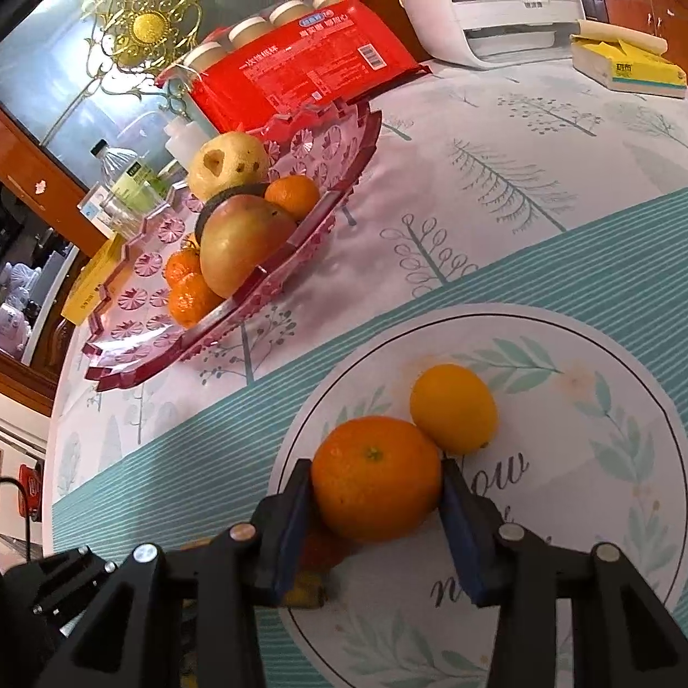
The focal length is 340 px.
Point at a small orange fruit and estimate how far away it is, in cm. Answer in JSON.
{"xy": [375, 473], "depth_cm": 10.5}
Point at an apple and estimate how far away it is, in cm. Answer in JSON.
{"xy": [243, 232], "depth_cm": 16.4}
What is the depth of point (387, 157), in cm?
25.2
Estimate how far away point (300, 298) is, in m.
0.210
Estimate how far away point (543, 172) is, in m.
0.183
